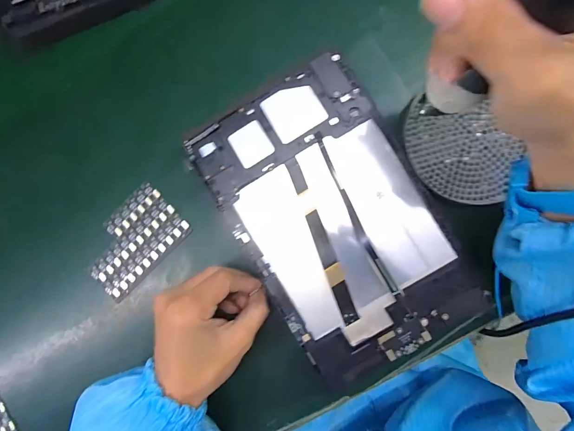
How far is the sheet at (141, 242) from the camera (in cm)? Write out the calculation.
Opposite edges: (95, 280), (172, 204)
Real size ≈ 10.0 cm
Size in the image = √((172 - 95)² + (280 - 204)²) = 108 px
Focal length ≈ 350 px
Depth = focal length × real size / size in the image = 350 × 10.0 / 108 = 32.4 cm
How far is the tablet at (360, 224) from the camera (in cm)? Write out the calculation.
Opposite edges: (263, 89), (420, 355)
Real size ≈ 25.5 cm
Size in the image = √((420 - 263)² + (355 - 89)²) = 309 px
Depth = focal length × real size / size in the image = 350 × 25.5 / 309 = 28.9 cm
